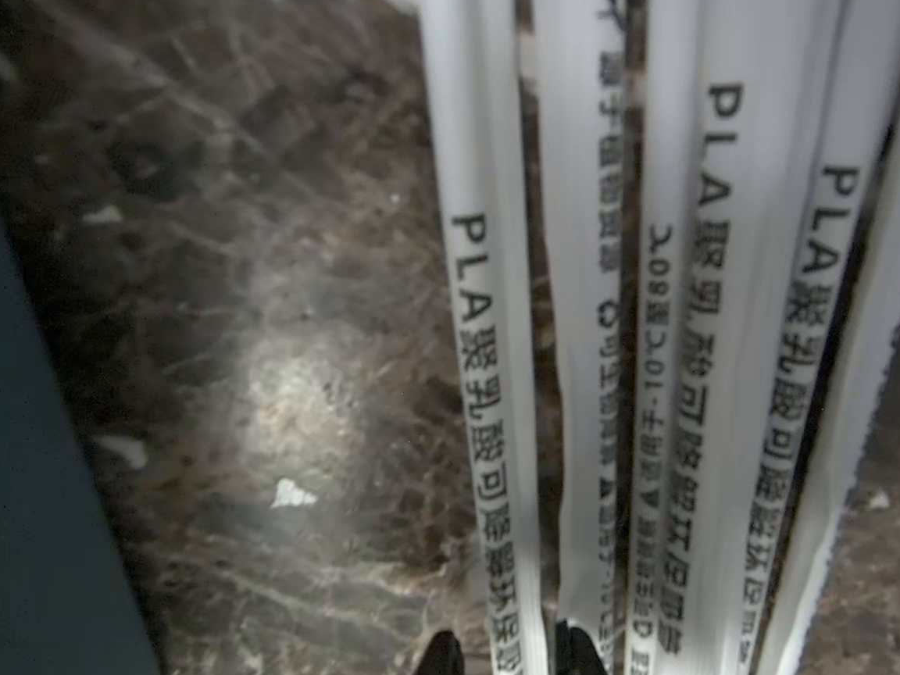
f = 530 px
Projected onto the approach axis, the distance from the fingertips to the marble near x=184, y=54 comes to 1.5 centimetres.
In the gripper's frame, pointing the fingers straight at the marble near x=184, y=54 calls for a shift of 4.2 centimetres to the left and 8.9 centimetres up.
